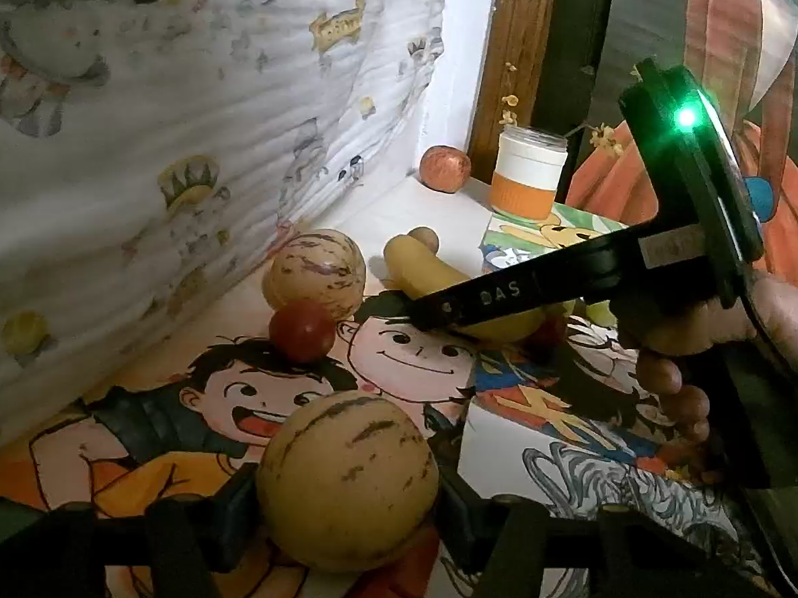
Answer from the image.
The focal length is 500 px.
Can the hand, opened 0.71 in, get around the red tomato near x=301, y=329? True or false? False.
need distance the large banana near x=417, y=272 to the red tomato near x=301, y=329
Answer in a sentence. The distance is about 4.2 in.
